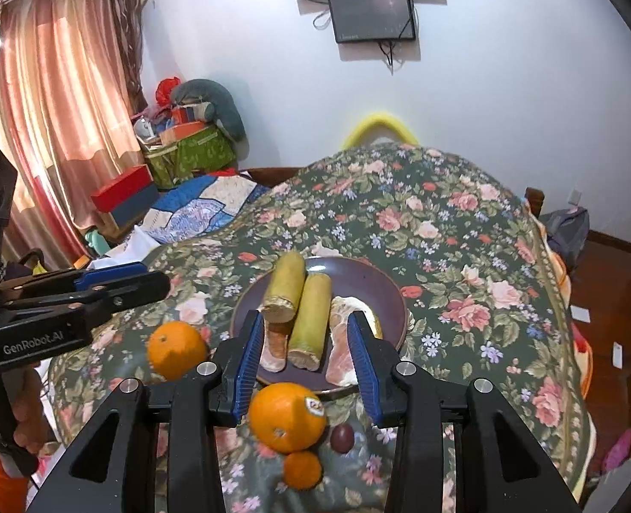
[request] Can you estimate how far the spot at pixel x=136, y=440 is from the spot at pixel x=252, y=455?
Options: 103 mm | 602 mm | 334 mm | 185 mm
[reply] 185 mm
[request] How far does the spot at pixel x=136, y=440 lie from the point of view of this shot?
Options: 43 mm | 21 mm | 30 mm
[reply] 43 mm
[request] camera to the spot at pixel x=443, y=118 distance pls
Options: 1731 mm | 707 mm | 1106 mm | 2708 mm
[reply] 1106 mm
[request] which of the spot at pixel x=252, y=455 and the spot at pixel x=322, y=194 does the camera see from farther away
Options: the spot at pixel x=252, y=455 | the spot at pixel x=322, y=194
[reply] the spot at pixel x=322, y=194
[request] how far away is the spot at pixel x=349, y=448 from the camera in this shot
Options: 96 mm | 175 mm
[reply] 175 mm
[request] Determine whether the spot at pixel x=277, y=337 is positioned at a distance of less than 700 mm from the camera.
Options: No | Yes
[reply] Yes
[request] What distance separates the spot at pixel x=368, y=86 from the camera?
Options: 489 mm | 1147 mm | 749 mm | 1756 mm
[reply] 1147 mm
